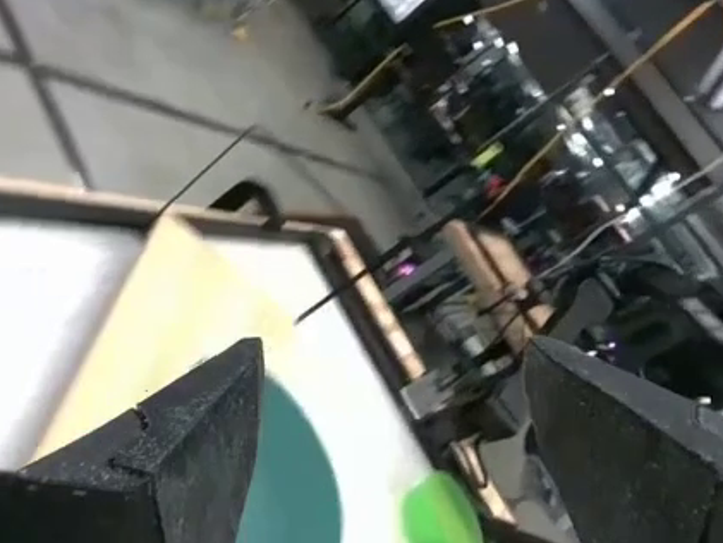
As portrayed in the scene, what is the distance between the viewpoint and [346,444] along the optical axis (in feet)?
2.243

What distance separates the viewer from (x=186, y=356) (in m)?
0.473

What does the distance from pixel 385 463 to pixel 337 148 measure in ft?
12.277

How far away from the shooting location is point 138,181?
2.008m

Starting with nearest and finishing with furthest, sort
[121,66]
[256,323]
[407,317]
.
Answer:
[256,323], [121,66], [407,317]

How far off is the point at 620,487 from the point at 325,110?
4651mm

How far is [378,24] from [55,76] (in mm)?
3170

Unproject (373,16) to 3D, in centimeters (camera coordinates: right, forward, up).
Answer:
(9.6, 455.8, 210.5)

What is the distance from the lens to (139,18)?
9.162 ft

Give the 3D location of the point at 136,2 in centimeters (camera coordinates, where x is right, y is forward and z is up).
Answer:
(-118.6, 285.9, 141.5)

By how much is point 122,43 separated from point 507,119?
262.9 centimetres

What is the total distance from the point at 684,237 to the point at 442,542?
146.60 inches

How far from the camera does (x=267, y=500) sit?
13.59 inches

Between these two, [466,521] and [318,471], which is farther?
[466,521]

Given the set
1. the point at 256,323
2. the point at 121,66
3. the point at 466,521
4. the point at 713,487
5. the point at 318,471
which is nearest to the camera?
the point at 713,487

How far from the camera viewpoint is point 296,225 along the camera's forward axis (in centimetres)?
86.1

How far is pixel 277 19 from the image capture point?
15.682ft

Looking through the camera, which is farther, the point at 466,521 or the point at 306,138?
the point at 306,138

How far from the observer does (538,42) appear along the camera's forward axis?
13.296 ft

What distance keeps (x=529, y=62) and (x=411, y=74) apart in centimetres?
88.3

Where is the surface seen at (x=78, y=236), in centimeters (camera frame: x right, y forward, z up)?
(-26.0, 50.0, 3.2)

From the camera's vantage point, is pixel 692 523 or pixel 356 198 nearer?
pixel 692 523

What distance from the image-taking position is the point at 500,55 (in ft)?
13.260
